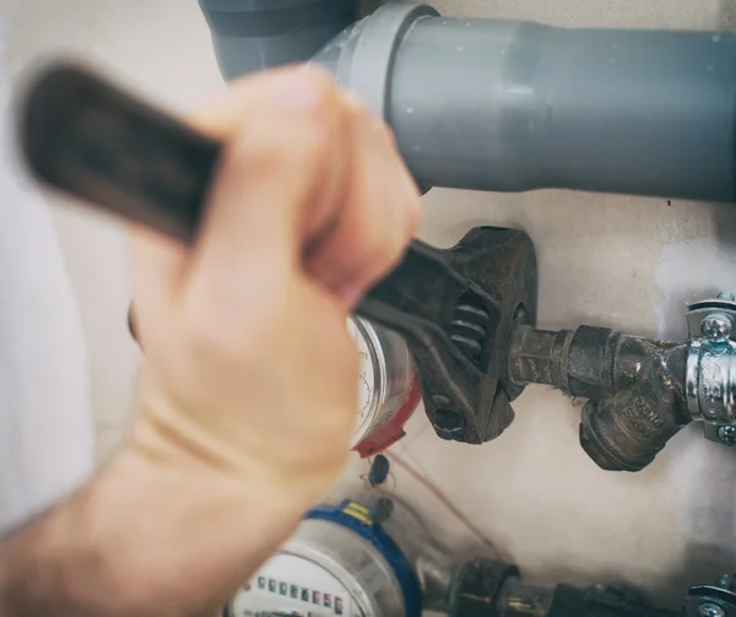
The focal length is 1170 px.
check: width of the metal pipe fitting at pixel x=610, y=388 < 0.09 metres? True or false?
true

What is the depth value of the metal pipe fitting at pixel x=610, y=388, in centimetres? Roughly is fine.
45

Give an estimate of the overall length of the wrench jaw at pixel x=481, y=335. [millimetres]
82

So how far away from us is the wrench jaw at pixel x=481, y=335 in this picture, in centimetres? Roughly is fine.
44

